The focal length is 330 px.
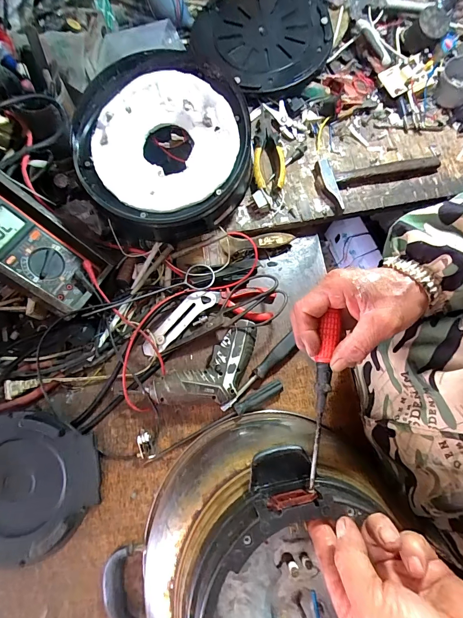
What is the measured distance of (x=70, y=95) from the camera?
56.0 centimetres

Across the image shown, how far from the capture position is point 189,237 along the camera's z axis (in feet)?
1.647

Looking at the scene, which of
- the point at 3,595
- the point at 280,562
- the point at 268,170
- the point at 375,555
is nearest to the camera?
the point at 375,555

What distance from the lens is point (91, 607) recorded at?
16.64 inches

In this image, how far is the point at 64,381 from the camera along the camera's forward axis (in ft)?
1.583

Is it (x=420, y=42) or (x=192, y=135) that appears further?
(x=420, y=42)

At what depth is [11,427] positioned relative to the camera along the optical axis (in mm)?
455

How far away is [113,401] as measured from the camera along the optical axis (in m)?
0.491

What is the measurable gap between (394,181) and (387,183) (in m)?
0.014

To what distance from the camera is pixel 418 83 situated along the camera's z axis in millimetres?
617

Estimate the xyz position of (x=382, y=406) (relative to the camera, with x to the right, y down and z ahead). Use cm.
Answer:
(17.5, 11.3, 38.5)

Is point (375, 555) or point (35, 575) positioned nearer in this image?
point (375, 555)

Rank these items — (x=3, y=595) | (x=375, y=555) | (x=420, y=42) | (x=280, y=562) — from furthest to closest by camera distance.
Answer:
1. (x=420, y=42)
2. (x=3, y=595)
3. (x=280, y=562)
4. (x=375, y=555)

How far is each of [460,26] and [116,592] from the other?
1.096m

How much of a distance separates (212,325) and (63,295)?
21.8cm

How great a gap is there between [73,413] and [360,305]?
0.420 m

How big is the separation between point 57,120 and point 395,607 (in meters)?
0.709

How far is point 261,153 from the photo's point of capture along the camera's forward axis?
1.914 feet

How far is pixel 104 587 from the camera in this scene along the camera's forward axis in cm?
41.1

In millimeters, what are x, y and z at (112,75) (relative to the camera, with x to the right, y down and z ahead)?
(-181, -356, 506)

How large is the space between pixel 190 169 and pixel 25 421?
1.368 ft

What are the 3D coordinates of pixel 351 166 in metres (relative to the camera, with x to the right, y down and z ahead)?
(0.214, -0.254, 0.592)

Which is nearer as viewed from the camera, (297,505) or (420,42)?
(297,505)
